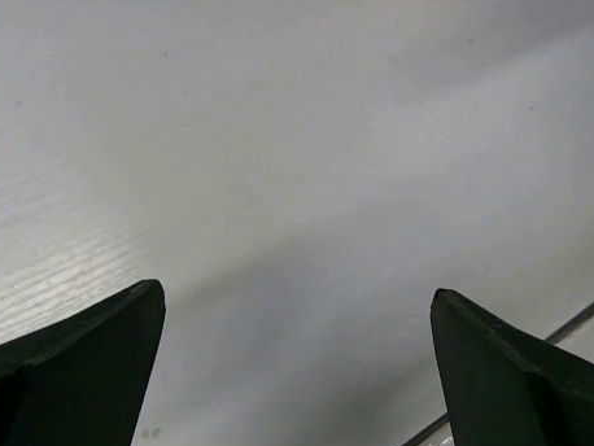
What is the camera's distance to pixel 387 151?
31.0 cm

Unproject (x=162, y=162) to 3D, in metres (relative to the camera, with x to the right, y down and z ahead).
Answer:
(-0.071, -0.032, 0.274)

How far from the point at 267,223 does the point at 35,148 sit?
0.123 meters

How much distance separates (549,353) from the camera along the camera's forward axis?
3.61 inches

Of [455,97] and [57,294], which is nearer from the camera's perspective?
[57,294]

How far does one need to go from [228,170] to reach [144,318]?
15.7cm

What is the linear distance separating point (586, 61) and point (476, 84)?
0.099 metres

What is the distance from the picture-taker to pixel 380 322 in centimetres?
29.3

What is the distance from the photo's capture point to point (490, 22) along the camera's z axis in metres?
0.345

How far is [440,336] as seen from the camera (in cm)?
13.7

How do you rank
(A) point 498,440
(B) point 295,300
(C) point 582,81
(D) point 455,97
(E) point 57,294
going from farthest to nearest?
(C) point 582,81 > (D) point 455,97 > (B) point 295,300 > (E) point 57,294 > (A) point 498,440

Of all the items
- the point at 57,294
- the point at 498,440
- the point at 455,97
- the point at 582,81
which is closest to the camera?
the point at 498,440

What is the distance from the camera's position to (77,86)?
268 millimetres

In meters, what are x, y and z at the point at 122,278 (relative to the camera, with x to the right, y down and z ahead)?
(-0.088, 0.028, 0.260)

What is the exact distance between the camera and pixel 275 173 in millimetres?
289

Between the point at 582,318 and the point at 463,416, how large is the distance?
264mm

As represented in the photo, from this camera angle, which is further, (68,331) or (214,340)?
(214,340)

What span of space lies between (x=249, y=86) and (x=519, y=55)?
0.192m

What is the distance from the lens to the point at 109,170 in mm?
266

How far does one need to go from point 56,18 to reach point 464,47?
0.804 feet

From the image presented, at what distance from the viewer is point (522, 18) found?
13.87 inches

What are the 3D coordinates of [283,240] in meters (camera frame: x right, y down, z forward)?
(-0.007, 0.010, 0.285)

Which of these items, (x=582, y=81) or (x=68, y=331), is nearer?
(x=68, y=331)
